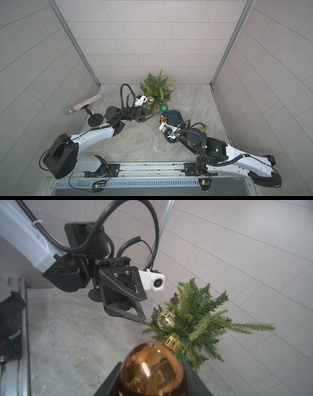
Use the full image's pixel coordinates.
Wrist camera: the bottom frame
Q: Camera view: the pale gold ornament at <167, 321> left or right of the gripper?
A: Confirmed: right.
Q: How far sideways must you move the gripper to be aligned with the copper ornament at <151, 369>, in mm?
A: Roughly 1 mm to the left.
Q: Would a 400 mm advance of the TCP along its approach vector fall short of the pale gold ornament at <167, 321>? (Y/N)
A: N
